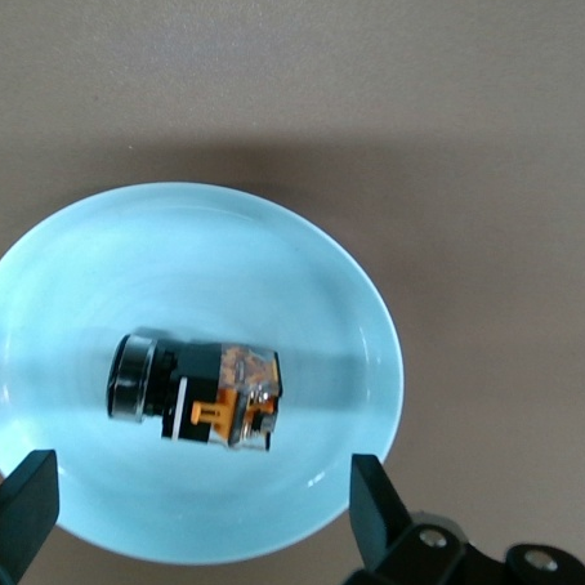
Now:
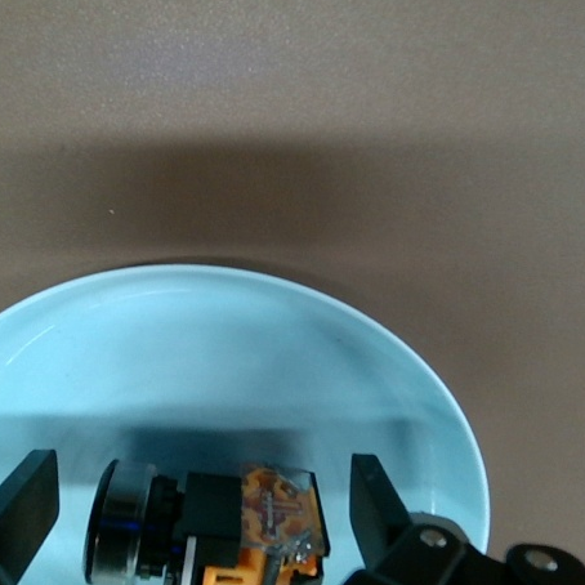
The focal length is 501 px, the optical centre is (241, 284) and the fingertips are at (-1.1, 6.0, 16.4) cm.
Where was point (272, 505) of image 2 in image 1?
[244, 368]
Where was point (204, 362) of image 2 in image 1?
[198, 264]
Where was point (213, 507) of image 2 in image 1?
[199, 362]
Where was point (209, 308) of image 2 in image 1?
[204, 221]
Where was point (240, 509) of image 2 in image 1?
[219, 367]
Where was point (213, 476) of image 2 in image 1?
[200, 345]
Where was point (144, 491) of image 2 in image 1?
[150, 353]
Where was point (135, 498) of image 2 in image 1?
[143, 357]
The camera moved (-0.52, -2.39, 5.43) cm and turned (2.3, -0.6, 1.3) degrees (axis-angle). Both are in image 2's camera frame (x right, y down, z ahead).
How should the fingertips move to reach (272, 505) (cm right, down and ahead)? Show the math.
Match in image 1: (244, 368)
Lens distortion: small
With the camera's turn undone = (244, 368) rotated by (-2.3, 0.6, -1.3) degrees = (251, 389)
Shift in y = 389 − 505 = -116 px
Pixels from centre = 389 − 284 = 105 px
Depth = (focal length × move down − pixels from centre × move ahead) / shift = (501 × (-2.39) − 105 × 5.43) / (-116) = (-1197.39 − 570.15) / (-116) = -1767.54 / (-116) = 15.2 cm
Right of the camera = (x − centre x) × depth / focal length = (272 − 241) × 15.2 / 501 = 0.9 cm
Down from the camera = (y − centre y) × depth / focal length = (505 − 284) × 15.2 / 501 = 6.7 cm
Offset = (right, down, depth) − fingertips = (0.9, 6.7, 15.2) − (-1.1, 6.0, 16.4) = (2.0, 0.7, -1.2) cm
Between the fingers? maybe
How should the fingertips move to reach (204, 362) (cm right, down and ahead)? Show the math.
Match in image 1: (198, 264)
Lens distortion: small
With the camera's turn undone = (198, 264) rotated by (-2.3, 0.6, -1.3) degrees = (203, 285)
Shift in y = 285 − 362 = -77 px
Pixels from centre = 285 − 284 = 1 px
Depth = (focal length × move down − pixels from centre × move ahead) / shift = (501 × (-2.39) − 1 × 5.43) / (-77) = (-1197.39 − 5.43) / (-77) = -1202.82 / (-77) = 15.6 cm
Right of the camera = (x − centre x) × depth / focal length = (204 − 241) × 15.6 / 501 = -1.2 cm
Down from the camera = (y − centre y) × depth / focal length = (362 − 284) × 15.6 / 501 = 2.4 cm
Offset = (right, down, depth) − fingertips = (-1.2, 2.4, 15.6) − (-1.1, 6.0, 16.4) = (-0.1, -3.6, -0.8) cm
Between the fingers? no
